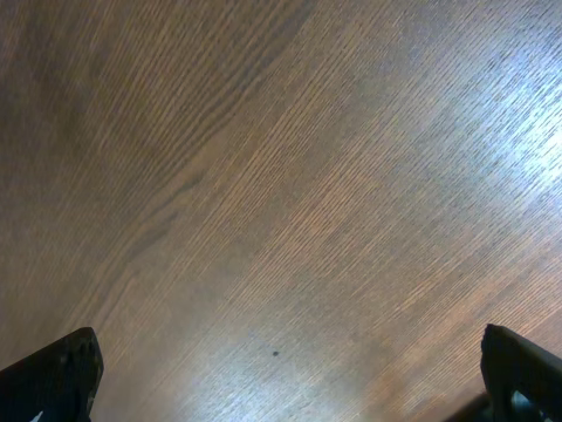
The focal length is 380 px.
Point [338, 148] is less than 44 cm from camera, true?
yes
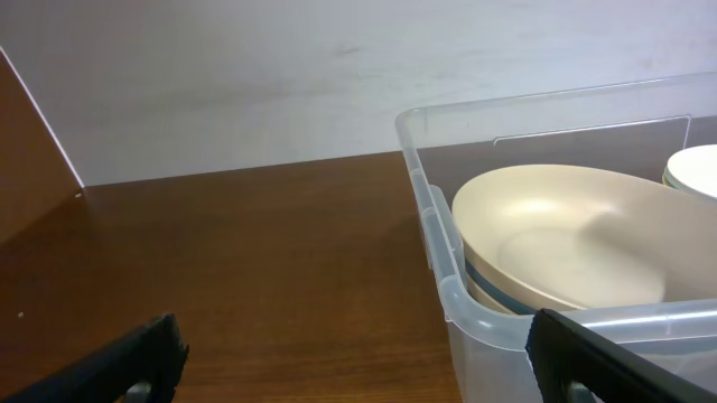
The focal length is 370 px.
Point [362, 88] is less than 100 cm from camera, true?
yes
